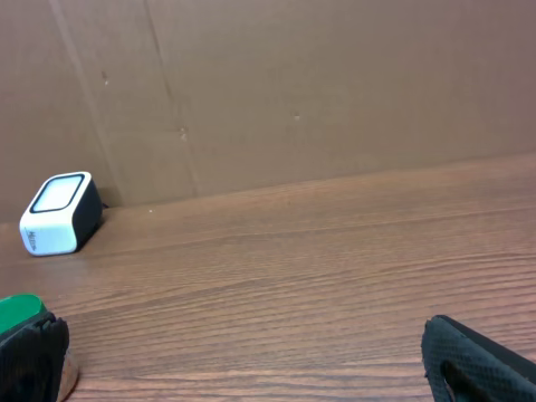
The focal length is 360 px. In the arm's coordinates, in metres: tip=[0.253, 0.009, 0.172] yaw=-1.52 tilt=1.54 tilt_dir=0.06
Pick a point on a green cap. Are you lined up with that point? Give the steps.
Green cap: pixel (15, 308)
Spot straight below the gripper: below the image
Error right in the image ≈ -0.221 m
Error up in the image ≈ 0.155 m
Image right, in the arm's axes = (cos(yaw), sin(yaw)) = (cos(-1.52), sin(-1.52)) = (0.051, -0.999)
Image up, in the arm's axes = (-sin(yaw), cos(yaw)) = (0.999, 0.051)
Move = error right × image right + error up × image up = -0.221 × (0.051, -0.999) + 0.155 × (0.999, 0.051) = (0.144, 0.229) m
Target = tip + move = (0.253, 0.009) + (0.144, 0.229) = (0.397, 0.238) m
Distance to move = √(0.144² + 0.229²) = 0.271 m
Lined up (within 0.02 m)? 0.271 ≥ 0.02, so no
